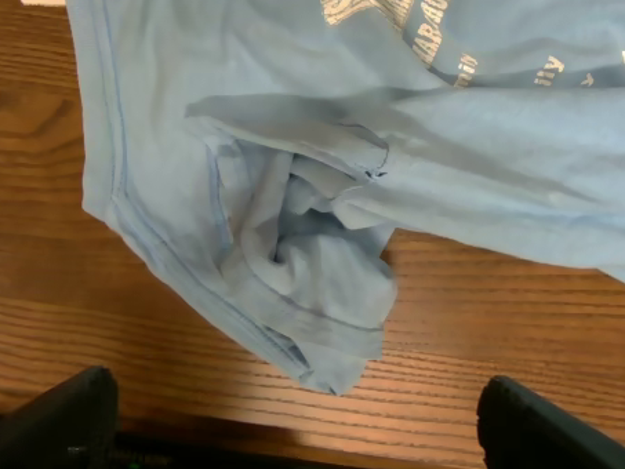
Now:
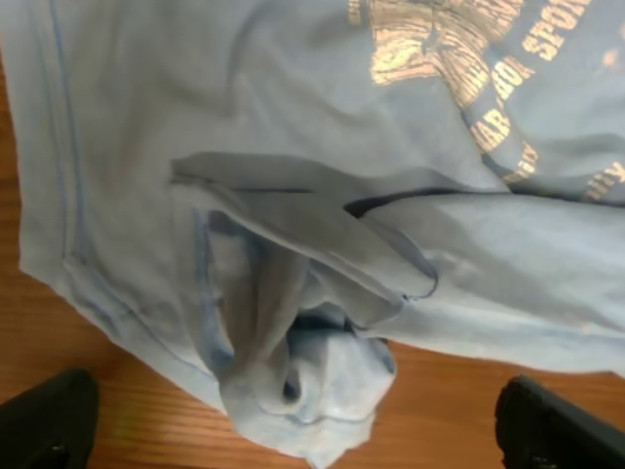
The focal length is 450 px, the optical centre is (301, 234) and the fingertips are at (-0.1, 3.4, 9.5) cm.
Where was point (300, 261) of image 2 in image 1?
[280, 157]
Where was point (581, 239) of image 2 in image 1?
[527, 117]
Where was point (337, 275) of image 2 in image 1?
[310, 162]
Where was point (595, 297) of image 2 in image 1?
[557, 171]
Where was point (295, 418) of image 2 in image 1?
[291, 301]
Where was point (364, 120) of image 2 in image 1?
[325, 53]
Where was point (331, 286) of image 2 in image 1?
[310, 178]
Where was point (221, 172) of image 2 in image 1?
[223, 110]
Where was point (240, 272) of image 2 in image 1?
[241, 185]
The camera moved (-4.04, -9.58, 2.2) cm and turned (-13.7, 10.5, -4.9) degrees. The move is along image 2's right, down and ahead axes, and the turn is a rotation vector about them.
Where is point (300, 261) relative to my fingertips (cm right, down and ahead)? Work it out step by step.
Match in image 1: (280, 157)
Lens distortion: small
Corrected for the turn = (280, 157) rotated by (13.7, -10.5, 4.9) degrees = (203, 30)
Parallax in y = 30 - 261 = -231 px
Pixels from centre = 30 - 234 = -204 px
Depth = (focal length * move down - pixels from centre * move ahead) / parallax = (450 * (-9.58) - (-204) * 2.2) / (-231) = (-4311 - (-448.8)) / (-231) = -3862.2 / (-231) = 16.7 cm
Right of the camera = (x - centre x) * depth / focal length = (300 - 301) * 16.7 / 450 = 0.0 cm
Down from the camera = (y - centre y) * depth / focal length = (261 - 234) * 16.7 / 450 = 1.0 cm
Offset = (right, down, depth) - fingertips = (0.0, 1.0, 16.7) - (-0.1, 3.4, 9.5) = (0.1, -2.4, 7.2) cm
Between the fingers? no
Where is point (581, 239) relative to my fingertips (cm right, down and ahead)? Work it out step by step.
Match in image 1: (527, 117)
Lens distortion: small
Corrected for the turn = (527, 117) rotated by (13.7, -10.5, 4.9) degrees = (460, 24)
Parallax in y = 24 - 239 = -215 px
Pixels from centre = 24 - 234 = -210 px
Depth = (focal length * move down - pixels from centre * move ahead) / parallax = (450 * (-9.58) - (-210) * 2.2) / (-215) = (-4311 - (-462)) / (-215) = -3849 / (-215) = 17.9 cm
Right of the camera ~ 11.3 cm
Down from the camera ~ 0.2 cm
Offset = (right, down, depth) - fingertips = (11.3, 0.2, 17.9) - (-0.1, 3.4, 9.5) = (11.4, -3.2, 8.4) cm
Between the fingers? no
